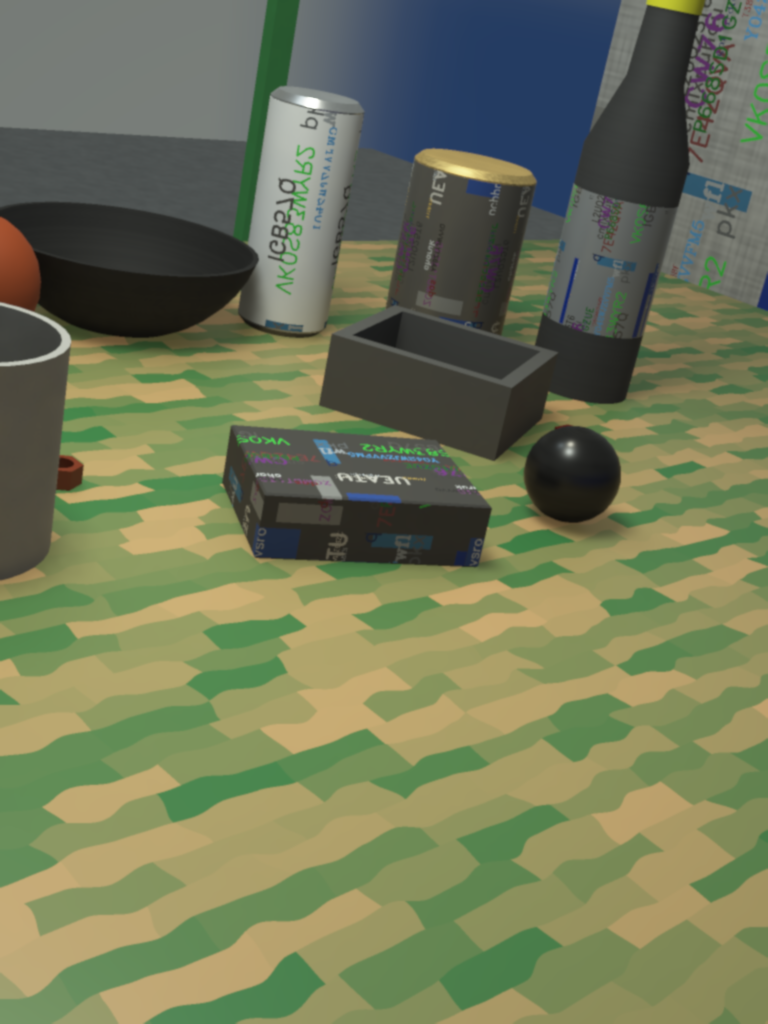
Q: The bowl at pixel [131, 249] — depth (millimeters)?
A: Roughly 795 mm.
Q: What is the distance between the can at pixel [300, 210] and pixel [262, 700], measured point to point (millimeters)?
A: Roughly 401 mm.
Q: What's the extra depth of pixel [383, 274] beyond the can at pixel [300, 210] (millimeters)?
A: Roughly 224 mm.
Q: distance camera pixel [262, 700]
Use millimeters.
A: Roughly 416 mm.
